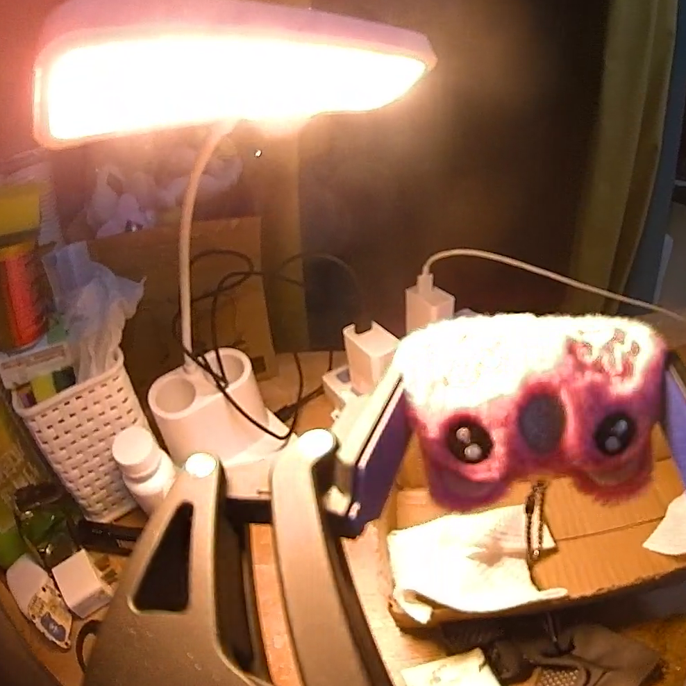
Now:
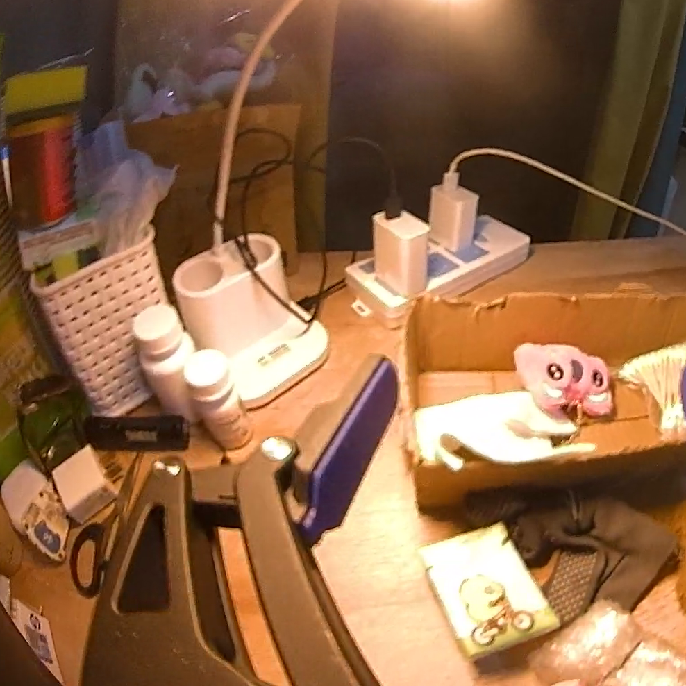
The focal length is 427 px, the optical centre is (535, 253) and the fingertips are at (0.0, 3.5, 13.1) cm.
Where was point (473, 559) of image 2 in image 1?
[451, 682]
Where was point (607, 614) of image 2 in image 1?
out of view
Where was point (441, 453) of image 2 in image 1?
[406, 607]
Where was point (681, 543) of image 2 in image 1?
[664, 657]
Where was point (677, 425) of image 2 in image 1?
[652, 551]
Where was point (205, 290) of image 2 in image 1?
[180, 411]
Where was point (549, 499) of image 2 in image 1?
[527, 626]
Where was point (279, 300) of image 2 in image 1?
[252, 421]
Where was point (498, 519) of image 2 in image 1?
[475, 645]
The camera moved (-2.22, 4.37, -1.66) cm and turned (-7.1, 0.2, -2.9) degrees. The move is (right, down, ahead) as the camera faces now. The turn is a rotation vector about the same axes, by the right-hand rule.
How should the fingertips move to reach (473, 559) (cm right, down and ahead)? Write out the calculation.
In image 1: (451, 682)
Lens distortion: too large to triangulate
Estimated depth: about 16.4 cm
Right of the camera: about -3.0 cm
Down from the camera: about 14.7 cm
Offset = (right, down, depth) - fingertips = (-3.0, 14.7, 16.4) - (0.0, 3.5, 13.1) = (-3.0, 11.2, 3.3) cm
Between the fingers? no
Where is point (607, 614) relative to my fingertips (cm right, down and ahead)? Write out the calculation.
In image 1: out of view, so can't triangulate
Estimated depth: about 14.1 cm
Right of the camera: about 3.3 cm
Down from the camera: about 16.5 cm
Offset = (right, down, depth) - fingertips = (3.3, 16.5, 14.1) - (0.0, 3.5, 13.1) = (3.3, 13.0, 1.0) cm
Between the fingers? no
